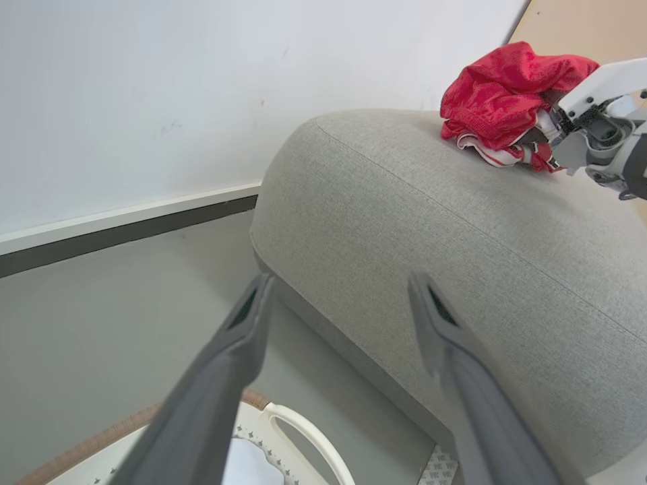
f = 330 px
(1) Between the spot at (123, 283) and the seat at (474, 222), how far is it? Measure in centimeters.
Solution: Just about 53.0 centimeters.
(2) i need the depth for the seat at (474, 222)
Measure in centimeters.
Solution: About 35.0 centimeters.
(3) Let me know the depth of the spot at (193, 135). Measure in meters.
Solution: 0.587 meters or so.
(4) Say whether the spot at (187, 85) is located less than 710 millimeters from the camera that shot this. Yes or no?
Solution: yes
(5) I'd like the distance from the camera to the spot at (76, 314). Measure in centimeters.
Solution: Maybe 47.1 centimeters.
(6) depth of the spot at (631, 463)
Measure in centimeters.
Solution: Roughly 58.7 centimeters.
